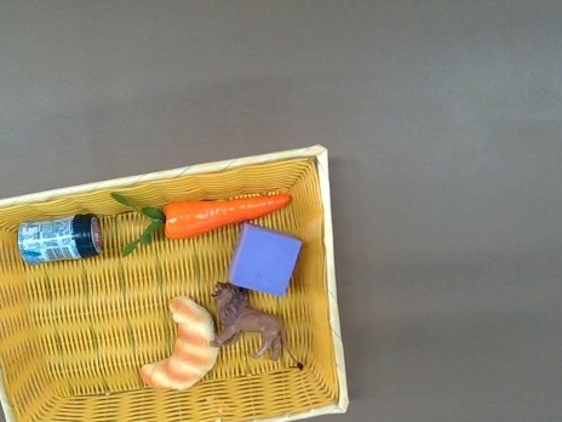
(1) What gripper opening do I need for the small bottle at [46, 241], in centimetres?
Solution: 4 cm, roughly.
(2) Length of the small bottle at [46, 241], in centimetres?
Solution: About 9 cm, I think.
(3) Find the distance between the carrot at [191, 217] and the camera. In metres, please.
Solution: 0.50 m, roughly.
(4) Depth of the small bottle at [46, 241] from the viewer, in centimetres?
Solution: Close to 49 cm.
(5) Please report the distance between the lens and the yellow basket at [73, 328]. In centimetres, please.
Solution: Somewhere near 57 cm.
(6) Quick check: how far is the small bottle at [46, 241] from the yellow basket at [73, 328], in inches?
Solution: Estimated: 5 in.
